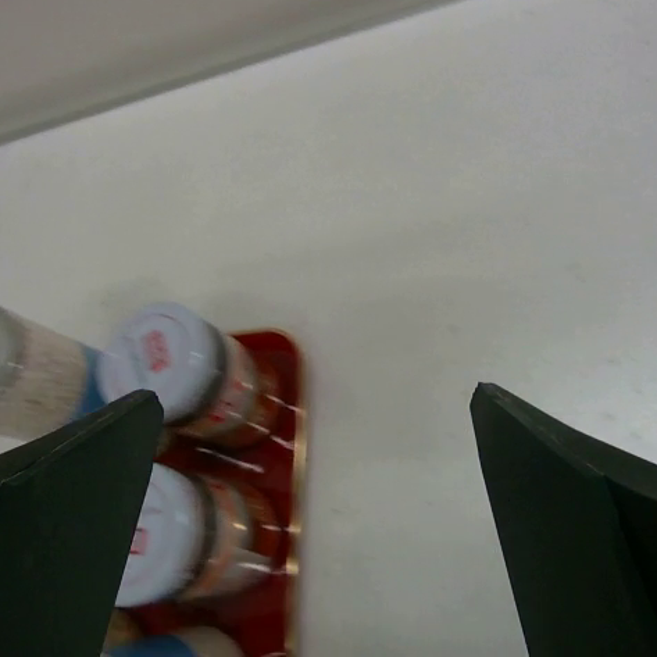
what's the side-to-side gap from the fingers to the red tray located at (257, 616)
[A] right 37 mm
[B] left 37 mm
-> B
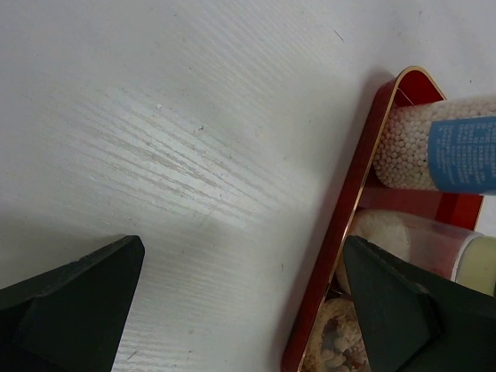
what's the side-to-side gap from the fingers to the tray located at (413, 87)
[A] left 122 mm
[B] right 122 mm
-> B
